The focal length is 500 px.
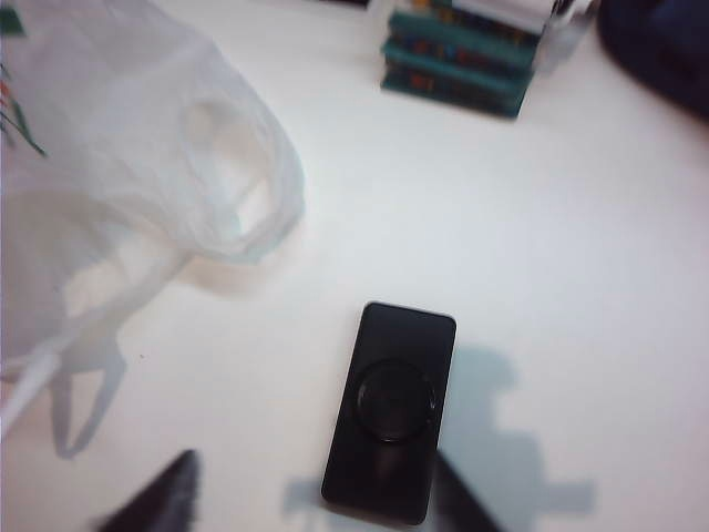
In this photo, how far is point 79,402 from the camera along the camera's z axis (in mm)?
387

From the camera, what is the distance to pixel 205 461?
36.3cm

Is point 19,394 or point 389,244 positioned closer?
point 19,394

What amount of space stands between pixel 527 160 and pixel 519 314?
0.454ft

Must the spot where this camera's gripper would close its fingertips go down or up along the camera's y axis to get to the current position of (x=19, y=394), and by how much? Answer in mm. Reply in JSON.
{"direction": "down", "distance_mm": 39}

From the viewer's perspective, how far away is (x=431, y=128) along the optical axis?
0.454 meters

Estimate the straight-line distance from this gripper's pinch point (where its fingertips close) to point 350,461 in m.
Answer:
0.259

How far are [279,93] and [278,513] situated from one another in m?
0.362

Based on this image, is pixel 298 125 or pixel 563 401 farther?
pixel 298 125

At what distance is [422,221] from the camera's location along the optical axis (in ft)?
1.375

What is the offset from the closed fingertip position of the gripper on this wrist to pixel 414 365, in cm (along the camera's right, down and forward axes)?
(4.7, 3.4, 26.1)

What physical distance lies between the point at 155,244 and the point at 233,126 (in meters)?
0.129

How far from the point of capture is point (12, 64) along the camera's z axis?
0.381m

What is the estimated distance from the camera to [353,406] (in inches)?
13.72

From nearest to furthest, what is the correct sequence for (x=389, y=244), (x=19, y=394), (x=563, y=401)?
(x=19, y=394), (x=563, y=401), (x=389, y=244)

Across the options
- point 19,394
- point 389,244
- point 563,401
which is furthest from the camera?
point 389,244

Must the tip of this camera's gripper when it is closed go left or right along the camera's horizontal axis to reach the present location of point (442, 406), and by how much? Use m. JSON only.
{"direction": "right", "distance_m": 0.065}

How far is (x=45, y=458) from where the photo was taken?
37.4 centimetres

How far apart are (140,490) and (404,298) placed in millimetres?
236

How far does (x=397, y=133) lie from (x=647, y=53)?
0.223 metres

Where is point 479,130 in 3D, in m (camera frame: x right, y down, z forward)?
(0.105, -0.119, 0.449)

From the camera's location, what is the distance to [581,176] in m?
0.422

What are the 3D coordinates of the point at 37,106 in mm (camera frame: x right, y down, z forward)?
(-238, -116, 372)

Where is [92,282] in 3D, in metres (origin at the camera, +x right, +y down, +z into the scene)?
(-0.220, 0.015, 0.416)

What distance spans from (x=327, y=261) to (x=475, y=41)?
22.8 cm

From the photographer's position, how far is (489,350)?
37.4cm
